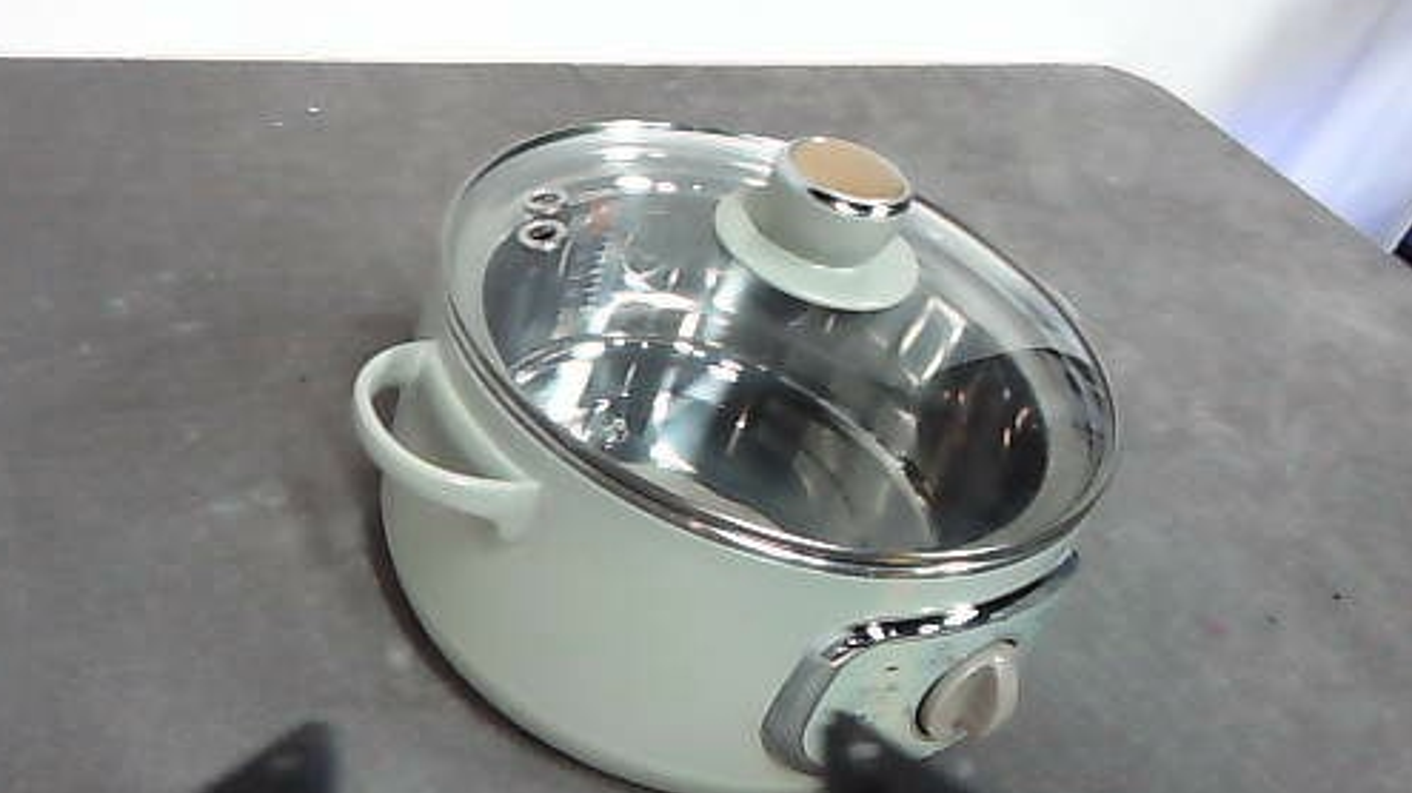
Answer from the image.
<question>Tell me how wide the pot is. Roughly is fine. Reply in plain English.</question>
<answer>Somewhere near 21 cm.</answer>
